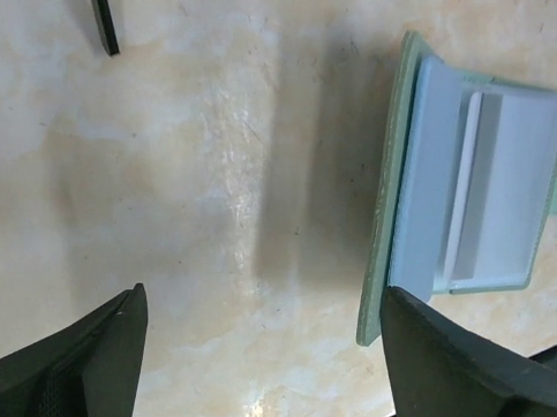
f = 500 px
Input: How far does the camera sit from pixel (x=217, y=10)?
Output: 17.1 centimetres
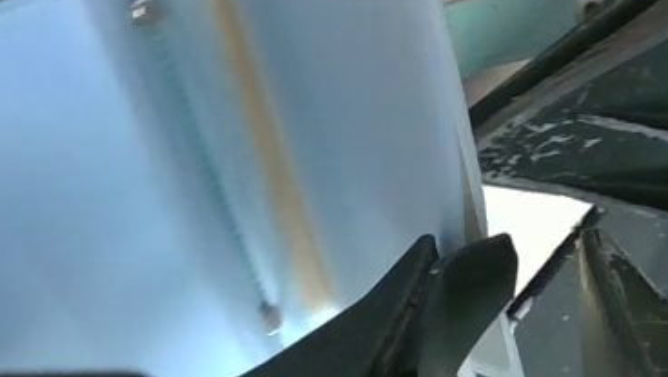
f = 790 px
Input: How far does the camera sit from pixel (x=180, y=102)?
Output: 15.7 centimetres
